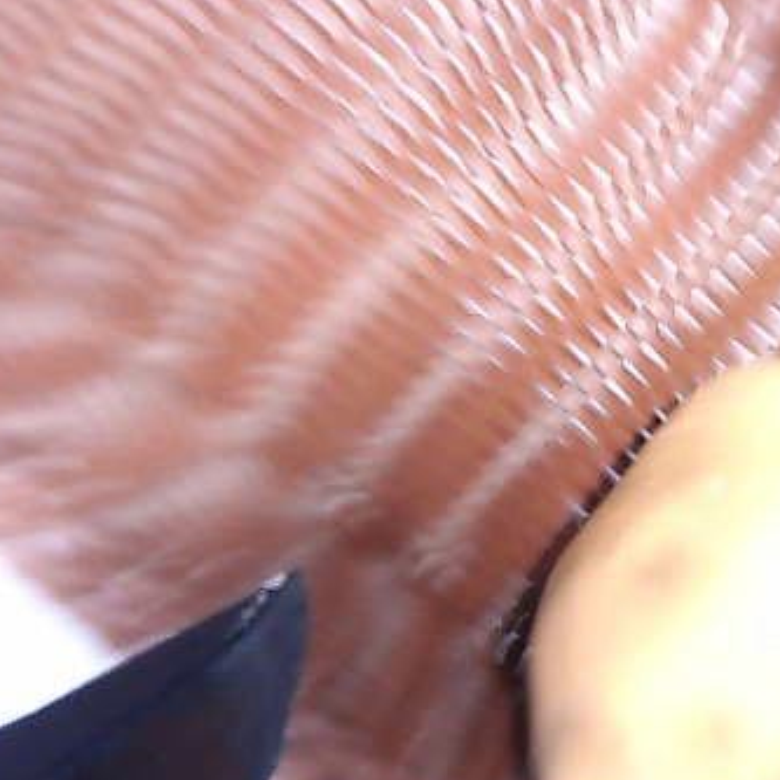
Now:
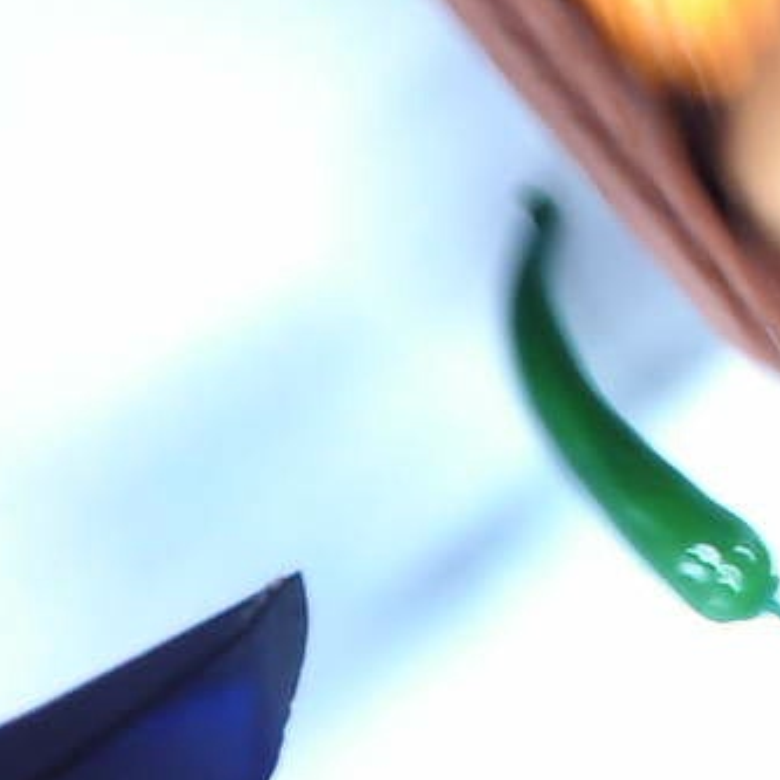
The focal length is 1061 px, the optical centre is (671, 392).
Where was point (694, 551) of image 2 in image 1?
out of view
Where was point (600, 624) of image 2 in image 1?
out of view
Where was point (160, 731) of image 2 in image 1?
on the gripper
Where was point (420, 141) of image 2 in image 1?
hidden
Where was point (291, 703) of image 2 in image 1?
on the gripper
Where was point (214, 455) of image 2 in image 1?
out of view
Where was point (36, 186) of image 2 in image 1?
out of view
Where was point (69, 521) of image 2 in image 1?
out of view
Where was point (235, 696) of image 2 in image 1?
on the gripper
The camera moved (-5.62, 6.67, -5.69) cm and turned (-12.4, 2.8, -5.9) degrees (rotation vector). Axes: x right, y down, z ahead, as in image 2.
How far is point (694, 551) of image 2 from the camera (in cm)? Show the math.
Match in image 1: out of view, so can't triangulate
Depth ≈ 30.8 cm
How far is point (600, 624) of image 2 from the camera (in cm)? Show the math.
Match in image 1: out of view, so can't triangulate
Depth ≈ 33.4 cm
